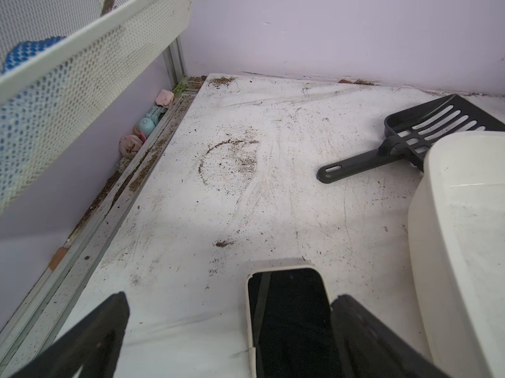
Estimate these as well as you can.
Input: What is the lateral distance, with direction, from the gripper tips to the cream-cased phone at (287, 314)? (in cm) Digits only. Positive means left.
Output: -4.7
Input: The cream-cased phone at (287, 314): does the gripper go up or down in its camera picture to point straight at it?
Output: down
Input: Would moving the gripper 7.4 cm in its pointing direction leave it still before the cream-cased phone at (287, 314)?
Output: No
